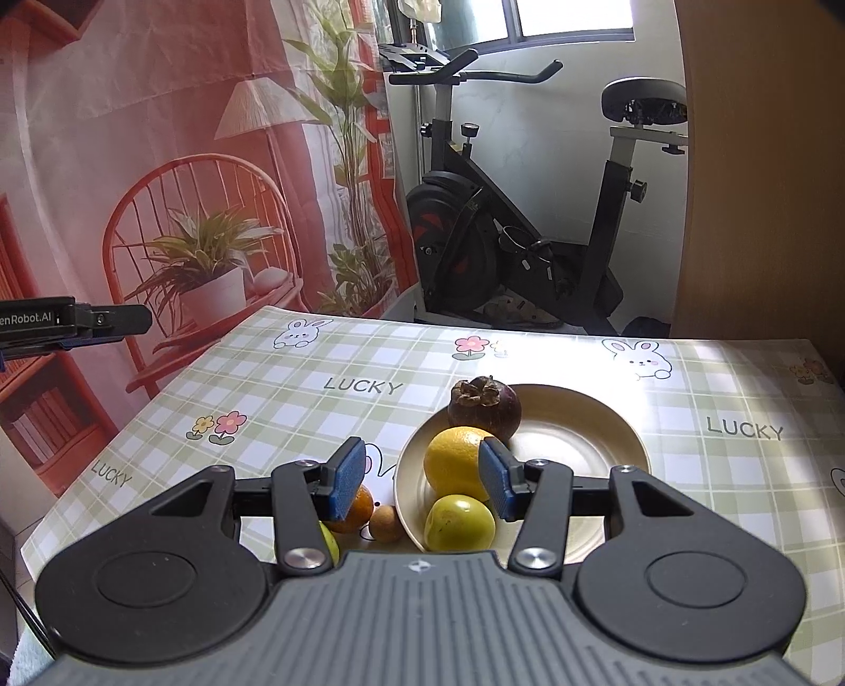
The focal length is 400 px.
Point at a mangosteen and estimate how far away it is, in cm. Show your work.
Position in the image: (485, 404)
Edges: (450, 394), (521, 417)
Apparent size = √((521 - 450)² + (417 - 394)²) = 75 px
Actual size ≈ 5.8 cm
Distance = focal length × actual size / apparent size = 400 × 5.8 / 75 = 30.9 cm
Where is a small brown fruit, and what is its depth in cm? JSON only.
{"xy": [386, 524], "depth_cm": 25.0}
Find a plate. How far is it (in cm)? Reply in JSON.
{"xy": [592, 449], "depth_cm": 28.9}
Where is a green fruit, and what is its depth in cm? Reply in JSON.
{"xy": [460, 523], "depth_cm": 21.6}
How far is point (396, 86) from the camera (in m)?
1.211
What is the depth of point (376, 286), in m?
1.104
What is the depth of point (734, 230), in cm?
37.3
